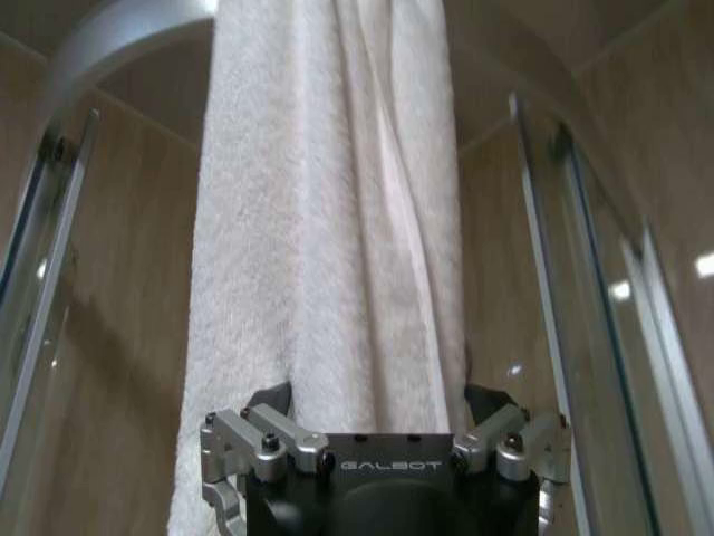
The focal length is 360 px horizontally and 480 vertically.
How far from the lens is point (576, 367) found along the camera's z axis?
39.3cm
